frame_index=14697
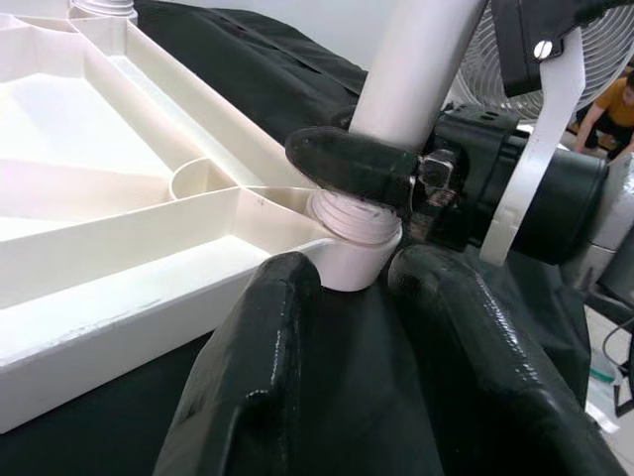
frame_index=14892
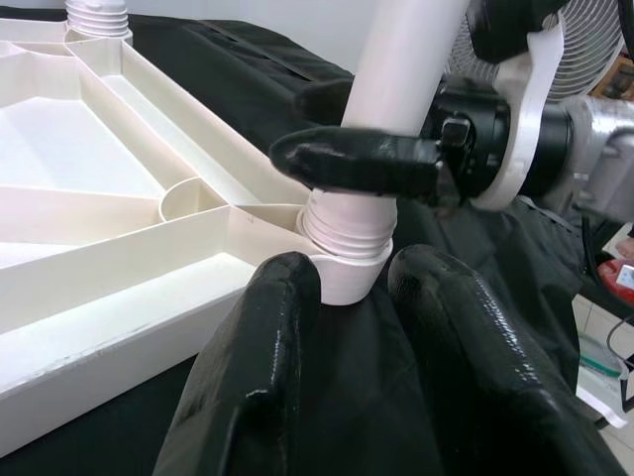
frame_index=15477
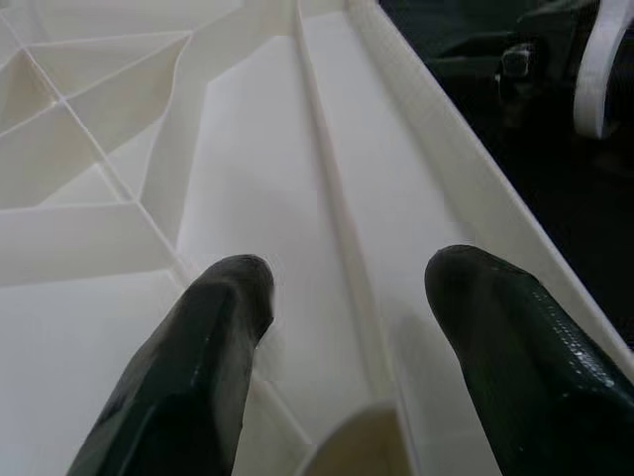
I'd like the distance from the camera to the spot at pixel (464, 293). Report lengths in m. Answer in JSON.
{"answer_m": 0.085}
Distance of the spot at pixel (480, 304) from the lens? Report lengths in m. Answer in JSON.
{"answer_m": 0.078}
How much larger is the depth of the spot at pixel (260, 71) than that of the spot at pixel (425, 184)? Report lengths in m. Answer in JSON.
{"answer_m": 0.068}
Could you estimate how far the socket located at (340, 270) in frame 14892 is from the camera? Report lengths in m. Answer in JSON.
{"answer_m": 0.226}
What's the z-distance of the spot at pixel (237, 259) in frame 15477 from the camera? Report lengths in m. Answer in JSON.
{"answer_m": 0.096}
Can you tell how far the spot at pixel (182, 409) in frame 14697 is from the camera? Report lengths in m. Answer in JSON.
{"answer_m": 0.061}
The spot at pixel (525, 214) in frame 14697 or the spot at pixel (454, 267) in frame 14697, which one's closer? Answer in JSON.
{"answer": "spot at pixel (454, 267) in frame 14697"}
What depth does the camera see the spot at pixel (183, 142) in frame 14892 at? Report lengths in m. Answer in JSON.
{"answer_m": 0.325}
